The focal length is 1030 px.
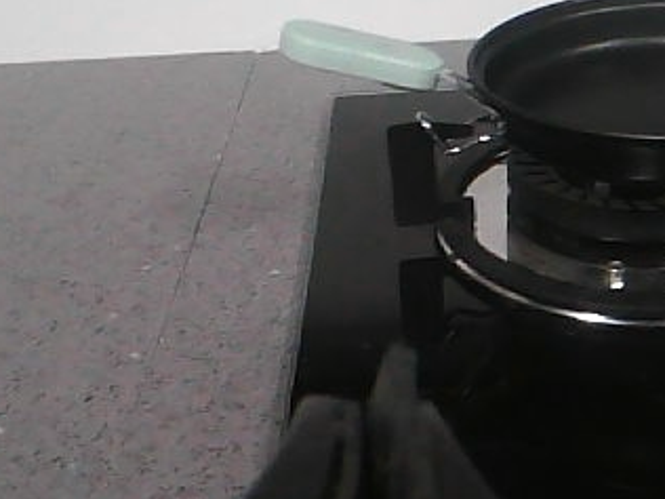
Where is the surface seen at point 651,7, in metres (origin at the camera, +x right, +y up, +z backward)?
(0.154, 0.117, -0.491)

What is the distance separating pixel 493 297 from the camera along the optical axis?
0.43 meters

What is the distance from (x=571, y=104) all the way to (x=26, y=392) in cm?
26.5

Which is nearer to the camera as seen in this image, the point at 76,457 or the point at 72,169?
the point at 76,457

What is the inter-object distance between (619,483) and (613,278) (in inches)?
4.23

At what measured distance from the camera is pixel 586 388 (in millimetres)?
375

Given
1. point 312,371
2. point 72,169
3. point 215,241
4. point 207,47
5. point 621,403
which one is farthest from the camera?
point 207,47

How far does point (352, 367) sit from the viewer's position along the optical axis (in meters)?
0.40

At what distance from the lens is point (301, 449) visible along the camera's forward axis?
10.7cm

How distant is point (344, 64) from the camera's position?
39.4cm

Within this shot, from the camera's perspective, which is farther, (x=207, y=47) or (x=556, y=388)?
(x=207, y=47)

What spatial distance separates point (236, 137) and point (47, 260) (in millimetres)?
150

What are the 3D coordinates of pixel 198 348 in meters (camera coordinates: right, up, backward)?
(-0.055, -0.041, -0.430)

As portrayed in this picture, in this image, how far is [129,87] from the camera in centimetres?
69.4

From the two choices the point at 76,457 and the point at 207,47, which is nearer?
the point at 76,457

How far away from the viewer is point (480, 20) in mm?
718

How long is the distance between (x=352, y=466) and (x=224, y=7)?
2.138 ft

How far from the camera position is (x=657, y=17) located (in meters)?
0.49

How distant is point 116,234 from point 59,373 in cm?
11.3

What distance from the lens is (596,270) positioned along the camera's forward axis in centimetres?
42.4

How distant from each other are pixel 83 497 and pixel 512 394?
0.16 metres

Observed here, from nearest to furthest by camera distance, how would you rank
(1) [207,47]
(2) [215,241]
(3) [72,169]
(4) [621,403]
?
(4) [621,403]
(2) [215,241]
(3) [72,169]
(1) [207,47]

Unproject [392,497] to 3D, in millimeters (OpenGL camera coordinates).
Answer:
(6, -25, -102)
